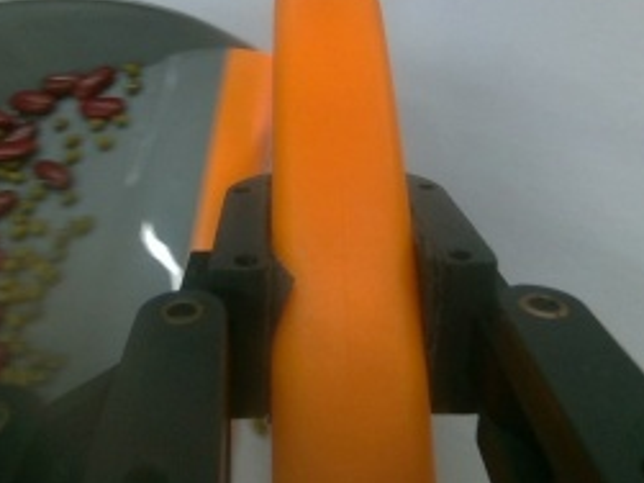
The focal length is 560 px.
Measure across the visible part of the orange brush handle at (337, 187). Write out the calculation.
True size ≈ 2.2 cm
Opposite edges: (273, 187), (404, 187)
Apparent size = 404 - 273 = 131 px
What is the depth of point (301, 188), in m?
0.094
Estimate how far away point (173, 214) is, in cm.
16.8
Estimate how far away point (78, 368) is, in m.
0.148
